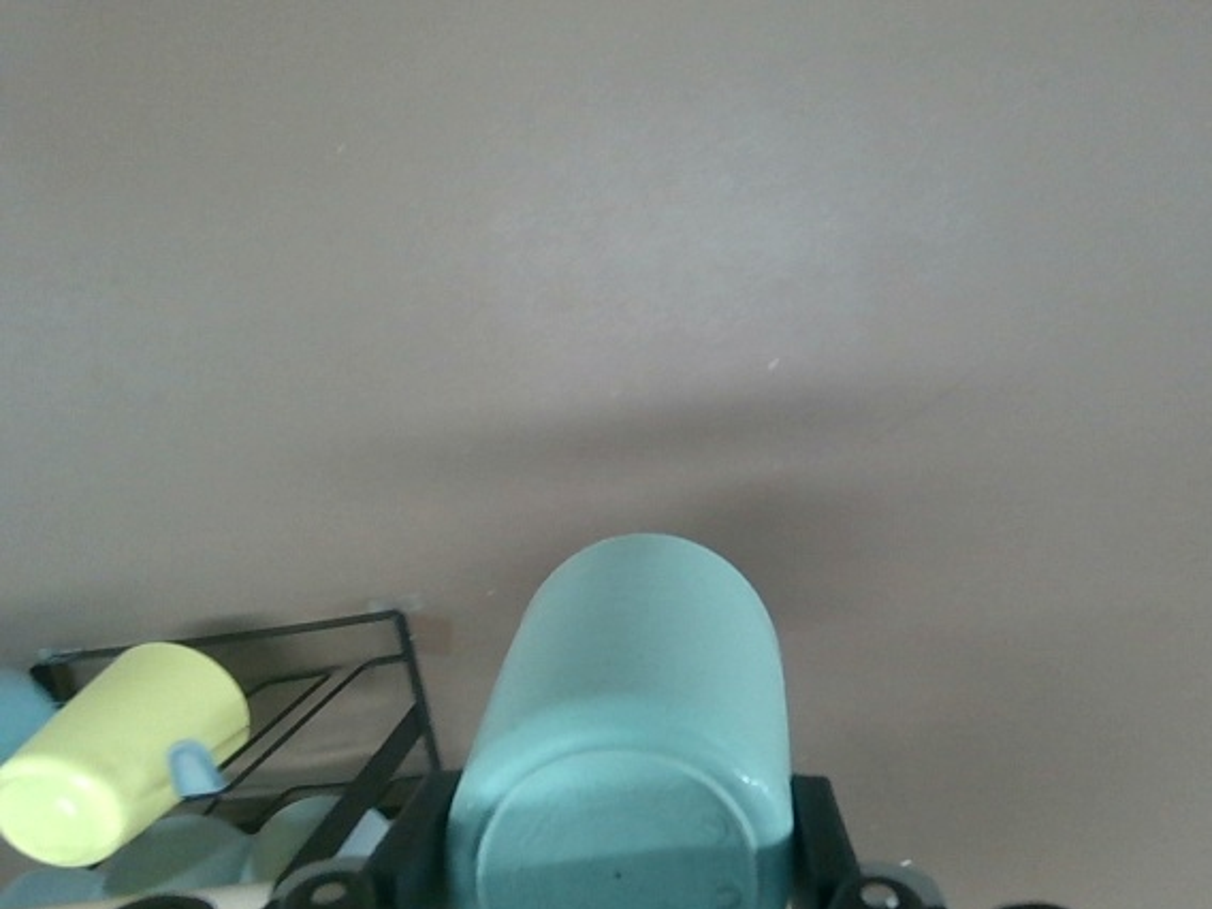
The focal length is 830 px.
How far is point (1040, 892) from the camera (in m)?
0.527
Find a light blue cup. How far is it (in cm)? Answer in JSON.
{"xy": [624, 805], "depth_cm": 12.8}
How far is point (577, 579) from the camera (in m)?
0.189
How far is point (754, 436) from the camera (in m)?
0.463
